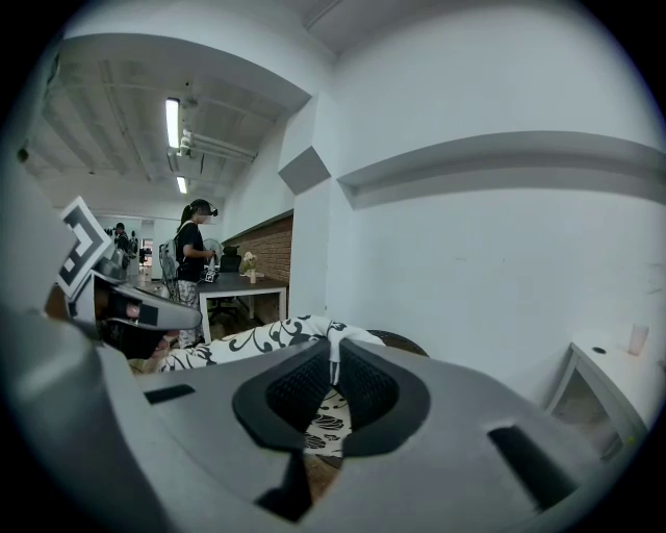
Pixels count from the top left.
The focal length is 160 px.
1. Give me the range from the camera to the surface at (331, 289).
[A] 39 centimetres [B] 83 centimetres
[B] 83 centimetres
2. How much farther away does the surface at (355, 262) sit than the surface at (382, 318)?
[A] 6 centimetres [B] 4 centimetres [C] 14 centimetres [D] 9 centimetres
[C] 14 centimetres
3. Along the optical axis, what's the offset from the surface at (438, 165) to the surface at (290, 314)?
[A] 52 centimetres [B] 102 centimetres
[A] 52 centimetres
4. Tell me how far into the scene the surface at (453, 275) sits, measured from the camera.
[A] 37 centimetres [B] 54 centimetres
[B] 54 centimetres
